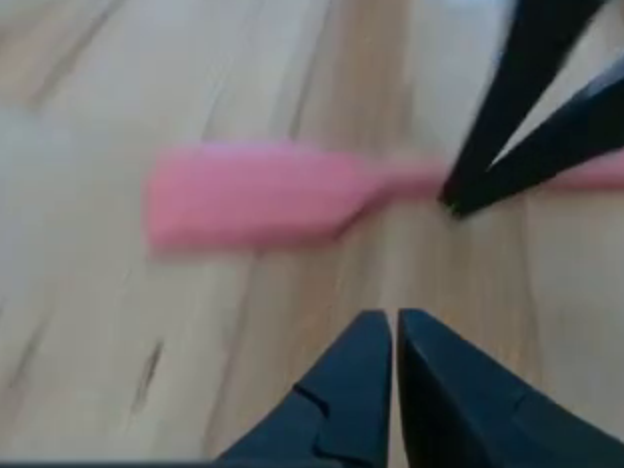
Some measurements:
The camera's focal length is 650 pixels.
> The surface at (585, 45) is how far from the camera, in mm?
302mm
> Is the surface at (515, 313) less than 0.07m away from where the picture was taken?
no
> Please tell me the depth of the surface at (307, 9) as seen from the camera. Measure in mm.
273mm
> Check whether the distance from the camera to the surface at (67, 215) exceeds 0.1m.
yes
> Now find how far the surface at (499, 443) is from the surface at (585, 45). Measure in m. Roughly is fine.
0.29m
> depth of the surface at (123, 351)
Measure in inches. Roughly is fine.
6in
